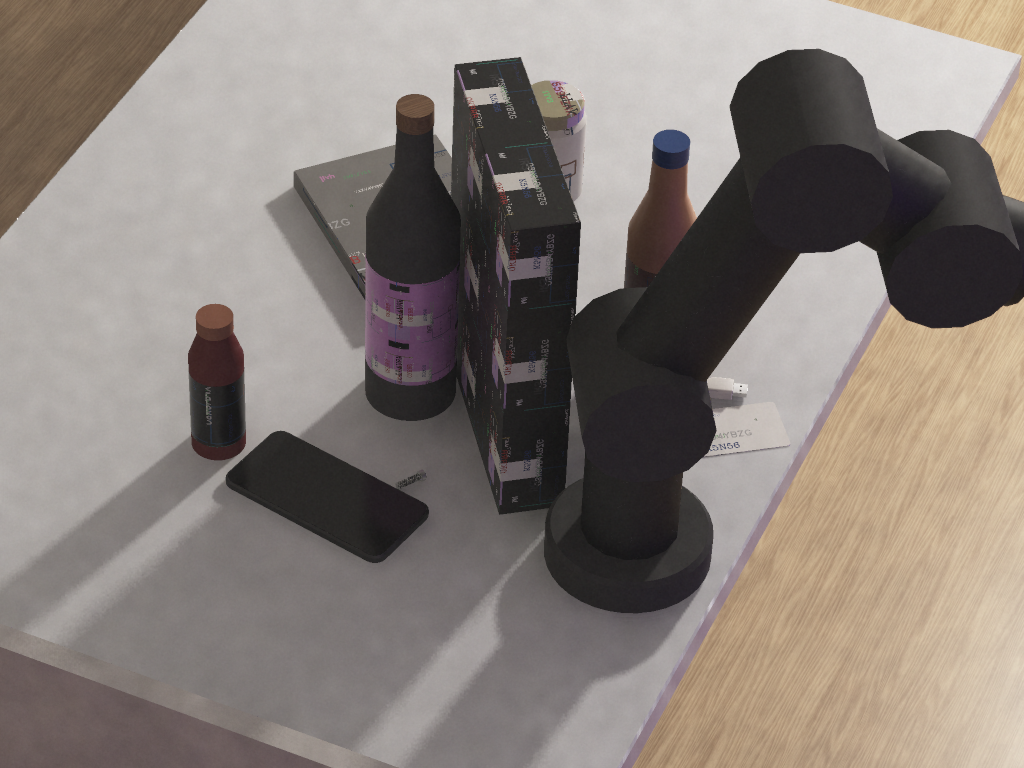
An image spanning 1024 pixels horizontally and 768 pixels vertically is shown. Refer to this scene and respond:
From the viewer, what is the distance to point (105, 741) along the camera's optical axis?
2.56 m

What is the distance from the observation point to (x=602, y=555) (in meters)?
2.76

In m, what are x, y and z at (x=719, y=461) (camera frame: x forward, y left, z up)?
(2.889, -0.170, -0.064)

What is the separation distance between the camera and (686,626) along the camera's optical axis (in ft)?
9.03

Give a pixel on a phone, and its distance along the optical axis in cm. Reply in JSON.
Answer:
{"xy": [327, 496], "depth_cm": 283.3}

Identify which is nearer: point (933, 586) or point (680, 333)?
point (680, 333)

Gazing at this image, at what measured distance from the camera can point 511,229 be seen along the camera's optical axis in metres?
2.63

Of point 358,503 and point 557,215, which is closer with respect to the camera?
point 557,215

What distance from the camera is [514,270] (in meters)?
2.66

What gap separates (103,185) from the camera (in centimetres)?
312.4

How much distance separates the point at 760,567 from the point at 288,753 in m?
1.49

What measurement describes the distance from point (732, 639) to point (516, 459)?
1073mm

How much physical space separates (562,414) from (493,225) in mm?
172

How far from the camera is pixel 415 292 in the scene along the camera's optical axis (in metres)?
2.82

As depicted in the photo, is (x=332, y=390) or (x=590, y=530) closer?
(x=590, y=530)

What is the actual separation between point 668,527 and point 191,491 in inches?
15.52

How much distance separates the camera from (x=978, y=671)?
12.456ft

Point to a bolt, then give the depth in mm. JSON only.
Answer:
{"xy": [412, 479], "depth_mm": 2853}

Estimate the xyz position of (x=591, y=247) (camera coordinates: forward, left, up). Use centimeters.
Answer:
(308.3, -7.0, 12.0)
